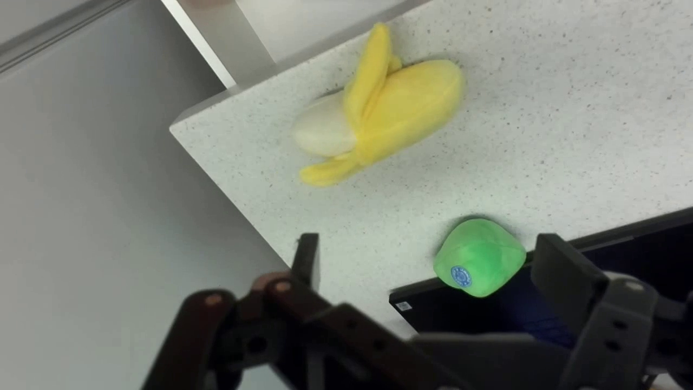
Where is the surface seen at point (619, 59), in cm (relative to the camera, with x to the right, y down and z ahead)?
(17.6, -8.8, 25.7)

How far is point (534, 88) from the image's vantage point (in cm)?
27.8

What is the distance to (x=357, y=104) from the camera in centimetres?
25.8

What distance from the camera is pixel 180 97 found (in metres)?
0.479

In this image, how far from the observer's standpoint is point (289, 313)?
104mm

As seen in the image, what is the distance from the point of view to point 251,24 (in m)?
0.444

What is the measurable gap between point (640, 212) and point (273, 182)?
32.0 centimetres

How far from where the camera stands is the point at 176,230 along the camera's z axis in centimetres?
43.7

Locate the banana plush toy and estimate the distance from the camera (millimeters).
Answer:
(411, 111), 254 millimeters

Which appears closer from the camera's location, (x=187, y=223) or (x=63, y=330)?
(x=63, y=330)

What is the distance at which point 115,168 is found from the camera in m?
0.383

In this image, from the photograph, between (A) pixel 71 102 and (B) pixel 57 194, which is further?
(A) pixel 71 102

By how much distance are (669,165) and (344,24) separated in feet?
1.041

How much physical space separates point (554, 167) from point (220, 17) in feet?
1.121

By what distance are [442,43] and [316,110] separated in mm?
96

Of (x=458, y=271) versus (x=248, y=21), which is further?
(x=248, y=21)

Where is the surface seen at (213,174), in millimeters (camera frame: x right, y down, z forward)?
(-130, -21, 383)

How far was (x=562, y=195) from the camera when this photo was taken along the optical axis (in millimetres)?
334

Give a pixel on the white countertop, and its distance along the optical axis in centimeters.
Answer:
(568,135), 29.7 centimeters

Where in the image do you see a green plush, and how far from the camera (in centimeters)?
(478, 257), 33.5 centimeters
